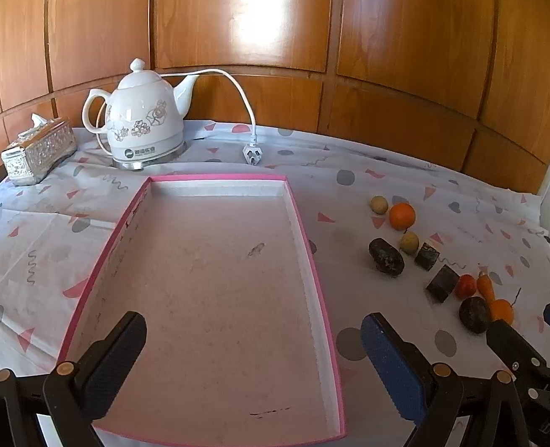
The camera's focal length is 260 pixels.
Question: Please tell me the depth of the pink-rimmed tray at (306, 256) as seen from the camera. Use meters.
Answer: 0.225

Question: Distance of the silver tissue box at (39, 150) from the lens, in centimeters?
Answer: 35.6

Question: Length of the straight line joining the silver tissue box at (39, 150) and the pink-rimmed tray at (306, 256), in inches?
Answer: 22.4

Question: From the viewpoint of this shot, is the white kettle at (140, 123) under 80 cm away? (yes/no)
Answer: yes

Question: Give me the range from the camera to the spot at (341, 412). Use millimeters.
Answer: 116

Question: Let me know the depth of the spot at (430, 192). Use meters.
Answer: 0.401

